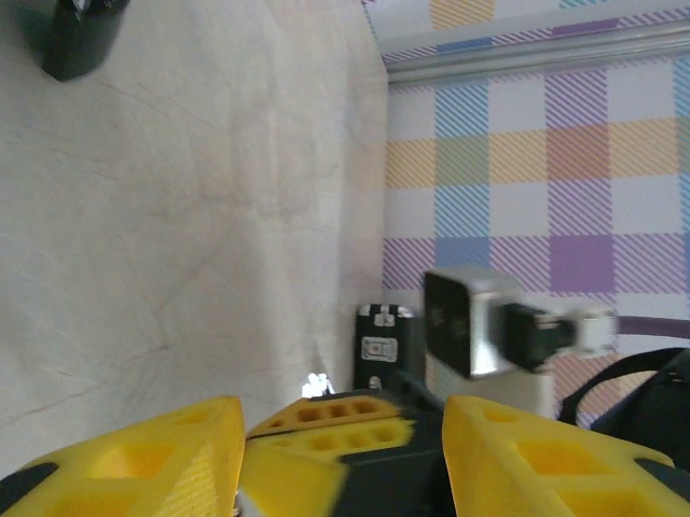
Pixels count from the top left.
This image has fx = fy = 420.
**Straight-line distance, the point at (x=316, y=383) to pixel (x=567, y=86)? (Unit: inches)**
24.4

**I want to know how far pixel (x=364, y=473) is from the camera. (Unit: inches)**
5.5

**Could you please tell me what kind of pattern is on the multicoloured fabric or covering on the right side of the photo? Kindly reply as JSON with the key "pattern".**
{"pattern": "checked"}

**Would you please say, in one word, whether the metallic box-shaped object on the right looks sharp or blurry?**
Blurry

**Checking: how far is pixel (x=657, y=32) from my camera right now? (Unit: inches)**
24.4

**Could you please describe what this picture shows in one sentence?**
Yellow gripper fingers frame the bottom of a view of a pale, marble-like surface beside a colourful covering, with a black case with silver fittings, a metallic box-shaped object and some other dark items nearby.

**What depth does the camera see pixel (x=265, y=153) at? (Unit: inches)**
11.6

